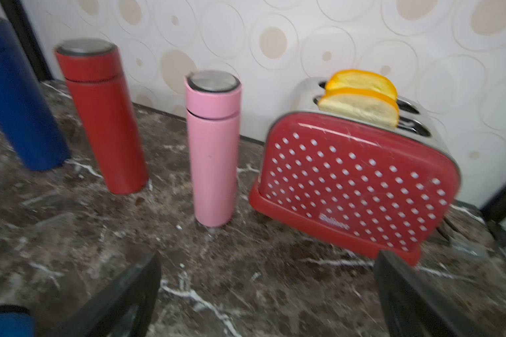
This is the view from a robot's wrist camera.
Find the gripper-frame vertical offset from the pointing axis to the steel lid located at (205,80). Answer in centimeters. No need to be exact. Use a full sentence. In gripper coordinates, the vertical correction needed to align with the steel lid located at (205,80) is 3 centimeters up.
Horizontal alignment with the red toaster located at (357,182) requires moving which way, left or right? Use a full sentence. To bring the tool in line with the red toaster located at (357,182), nudge it right.
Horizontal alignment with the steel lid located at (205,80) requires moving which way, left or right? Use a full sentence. To bring the tool in line with the steel lid located at (205,80), nudge it left.
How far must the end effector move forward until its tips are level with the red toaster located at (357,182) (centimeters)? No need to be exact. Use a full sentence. Ignoring sideways offset, the red toaster located at (357,182) is ahead of the fingertips along the tool axis by 17 centimeters.
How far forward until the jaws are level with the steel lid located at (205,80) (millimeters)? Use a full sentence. Only counting the approach direction, the steel lid located at (205,80) is forward of the fingertip plane by 180 millimeters.
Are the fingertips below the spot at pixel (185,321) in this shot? No.
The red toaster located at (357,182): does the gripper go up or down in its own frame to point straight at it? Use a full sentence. To aim directly at the red toaster located at (357,182), the end effector must shift, in its own frame, down.
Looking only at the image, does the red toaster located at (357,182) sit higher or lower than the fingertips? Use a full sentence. In the image, the red toaster located at (357,182) appears higher than the fingertips.
